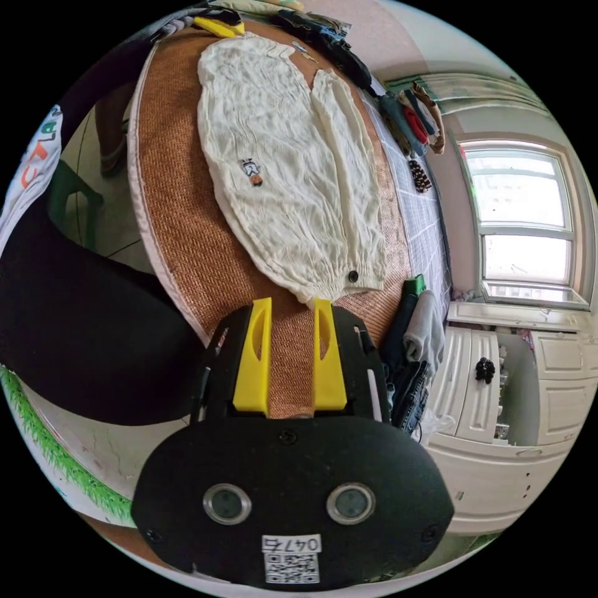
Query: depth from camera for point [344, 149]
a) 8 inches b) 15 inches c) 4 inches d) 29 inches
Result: b) 15 inches
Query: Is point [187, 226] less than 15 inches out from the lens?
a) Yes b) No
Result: a) Yes
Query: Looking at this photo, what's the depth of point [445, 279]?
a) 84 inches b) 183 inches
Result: a) 84 inches
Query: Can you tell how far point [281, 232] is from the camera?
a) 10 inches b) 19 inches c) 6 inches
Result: a) 10 inches
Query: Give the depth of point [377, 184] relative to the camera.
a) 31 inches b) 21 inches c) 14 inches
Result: b) 21 inches
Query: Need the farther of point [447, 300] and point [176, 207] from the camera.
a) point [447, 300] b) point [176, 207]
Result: a) point [447, 300]
